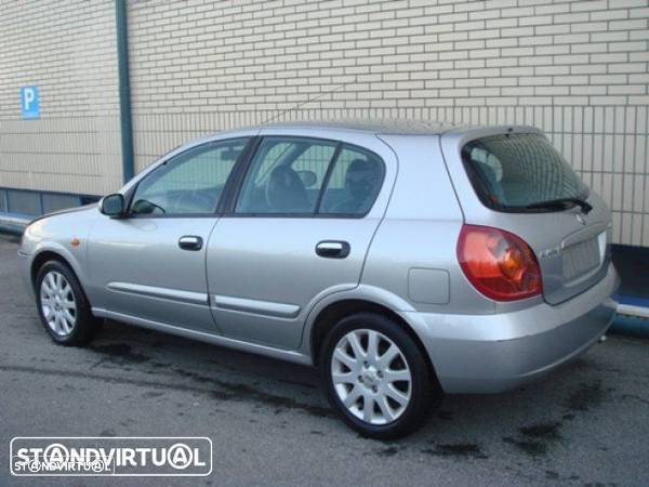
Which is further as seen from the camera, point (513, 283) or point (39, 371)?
point (39, 371)

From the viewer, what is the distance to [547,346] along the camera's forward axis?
4.08 metres

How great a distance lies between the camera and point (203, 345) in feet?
20.5

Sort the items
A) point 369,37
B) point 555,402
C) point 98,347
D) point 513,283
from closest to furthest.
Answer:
point 513,283
point 555,402
point 98,347
point 369,37

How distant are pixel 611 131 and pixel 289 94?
3.48 meters

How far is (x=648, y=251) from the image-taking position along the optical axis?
665 centimetres

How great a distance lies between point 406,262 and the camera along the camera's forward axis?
4148mm

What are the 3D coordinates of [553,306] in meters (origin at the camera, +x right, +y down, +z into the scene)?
(1.14, 0.31, 4.18)

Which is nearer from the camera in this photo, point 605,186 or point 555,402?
point 555,402

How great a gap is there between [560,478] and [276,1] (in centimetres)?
616

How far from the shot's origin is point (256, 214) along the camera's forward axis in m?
4.92

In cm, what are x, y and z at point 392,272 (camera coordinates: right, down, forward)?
(34, 14, 419)

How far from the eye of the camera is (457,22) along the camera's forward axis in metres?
7.30

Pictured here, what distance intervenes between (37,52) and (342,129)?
864 cm

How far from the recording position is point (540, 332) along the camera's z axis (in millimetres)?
4031

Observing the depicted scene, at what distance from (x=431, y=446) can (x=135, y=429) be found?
5.34ft

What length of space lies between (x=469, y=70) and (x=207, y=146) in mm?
2897

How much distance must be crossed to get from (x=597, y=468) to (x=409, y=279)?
4.22ft

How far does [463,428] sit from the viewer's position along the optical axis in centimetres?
461

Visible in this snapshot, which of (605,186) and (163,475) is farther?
(605,186)

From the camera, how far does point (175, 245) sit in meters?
5.20

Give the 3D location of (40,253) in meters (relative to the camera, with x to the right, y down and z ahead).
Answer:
(-2.12, 0.08, 6.28)

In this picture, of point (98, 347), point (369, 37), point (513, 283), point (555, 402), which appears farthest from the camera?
point (369, 37)
